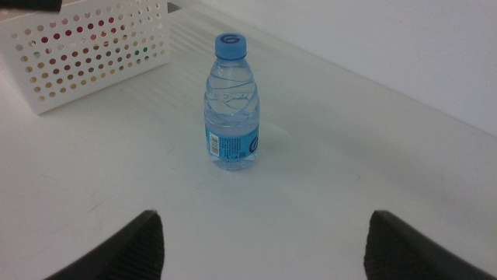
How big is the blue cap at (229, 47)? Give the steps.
Real size ≈ 2.9 cm
Edge pixels: (215, 47), (245, 47)
Size in the image = 245 - 215 = 30 px
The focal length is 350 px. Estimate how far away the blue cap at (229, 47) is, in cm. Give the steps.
Depth = focal length × real size / size in the image = 350 × 2.9 / 30 = 33.8 cm
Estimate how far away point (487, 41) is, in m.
0.470
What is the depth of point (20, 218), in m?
0.389
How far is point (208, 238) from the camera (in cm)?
37.7
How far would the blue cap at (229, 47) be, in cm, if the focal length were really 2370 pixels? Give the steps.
Depth = focal length × real size / size in the image = 2370 × 2.9 / 30 = 229.1 cm
